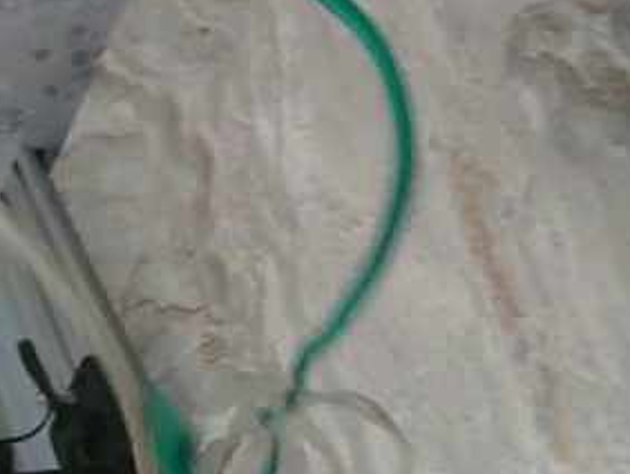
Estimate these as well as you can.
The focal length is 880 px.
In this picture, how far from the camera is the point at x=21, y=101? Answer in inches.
Estimated at 25.6 in.
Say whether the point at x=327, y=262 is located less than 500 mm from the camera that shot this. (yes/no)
yes
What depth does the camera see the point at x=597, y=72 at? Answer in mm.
The depth is 298 mm.
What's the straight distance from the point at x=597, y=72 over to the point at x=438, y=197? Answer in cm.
They're about 8.2 cm apart.
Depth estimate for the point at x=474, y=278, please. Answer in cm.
Around 33.3 cm.
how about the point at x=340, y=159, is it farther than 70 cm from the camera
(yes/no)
no
